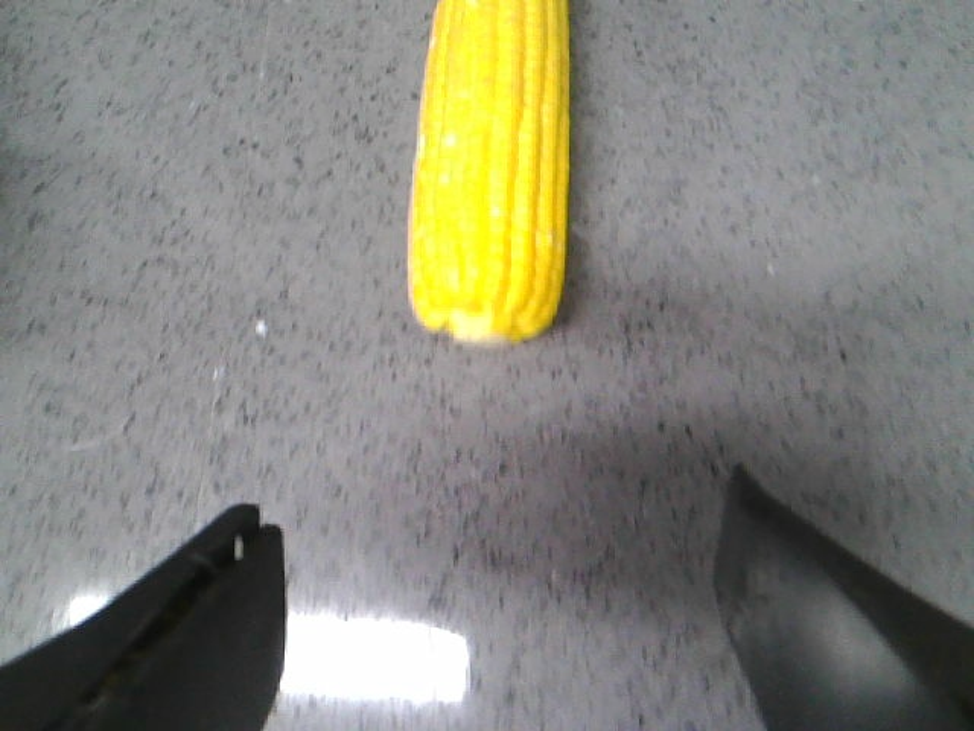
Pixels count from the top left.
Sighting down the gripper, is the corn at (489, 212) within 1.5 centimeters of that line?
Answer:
No.
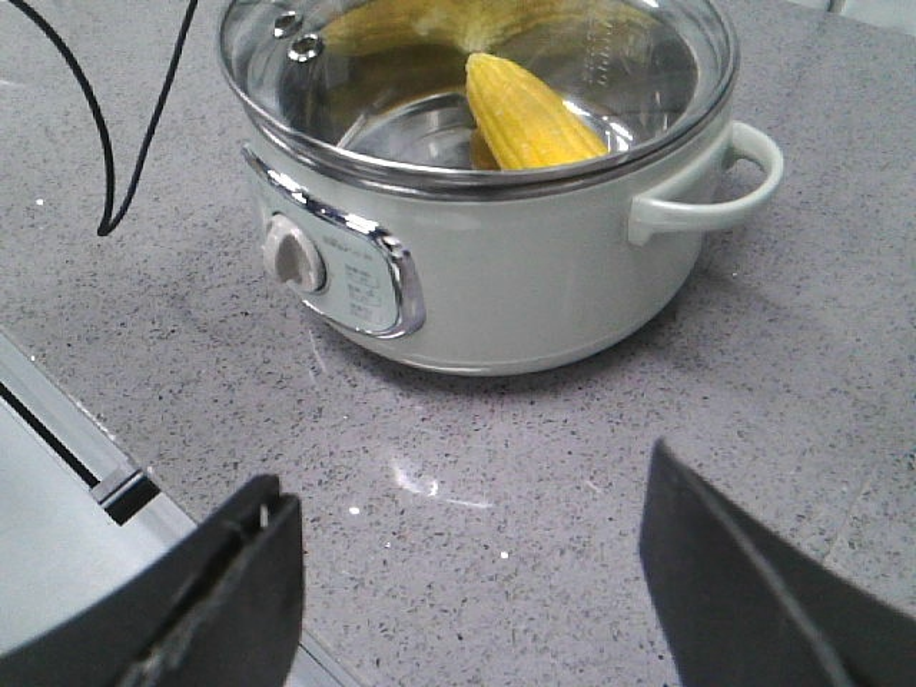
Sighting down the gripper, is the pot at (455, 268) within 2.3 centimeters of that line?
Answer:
Yes.
